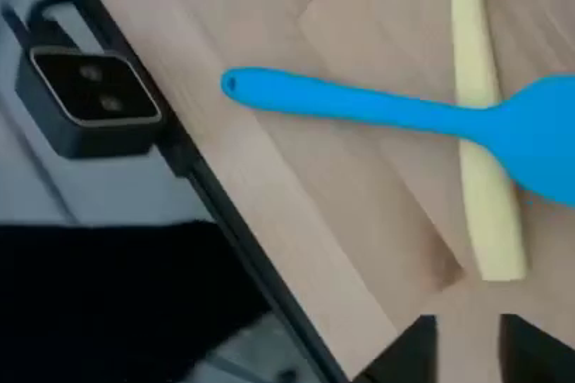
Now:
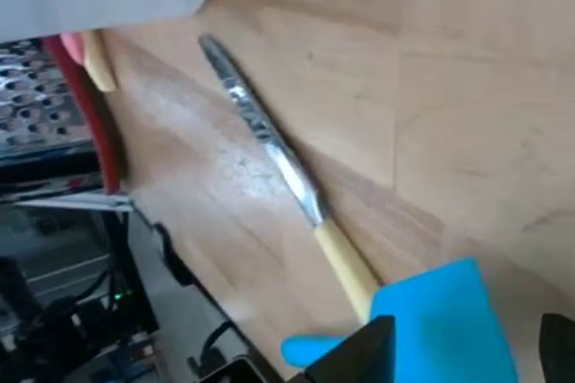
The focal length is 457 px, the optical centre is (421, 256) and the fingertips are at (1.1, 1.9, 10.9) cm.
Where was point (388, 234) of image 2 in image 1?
[547, 29]
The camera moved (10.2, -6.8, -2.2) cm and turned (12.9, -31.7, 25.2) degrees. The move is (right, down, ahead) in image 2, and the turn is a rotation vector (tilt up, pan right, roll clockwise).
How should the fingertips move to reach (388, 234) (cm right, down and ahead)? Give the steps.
Same point in image 1: (547, 29)
Lens distortion: small
Without the rotation = (547, 29) rotated by (-12.9, 31.7, -25.2) degrees = (734, 4)
Shift in x = 734 - 388 = 346 px
Pixels from centre = 734 - 421 = 313 px
Depth = (focal length * move right - pixels from centre * move ahead) / shift = (457 * 10.2 - 313 * (-2.2)) / 346 = (4661.4 - (-688.6)) / 346 = 5350 / 346 = 15.5 cm
Right of the camera = (x - centre x) * depth / focal length = (388 - 421) * 15.5 / 457 = -1.1 cm
Down from the camera = (y - centre y) * depth / focal length = (234 - 256) * 15.5 / 457 = -0.7 cm
Offset = (right, down, depth) - fingertips = (-1.1, -0.7, 15.5) - (1.1, 1.9, 10.9) = (-2.2, -2.6, 4.6) cm
Between the fingers? no
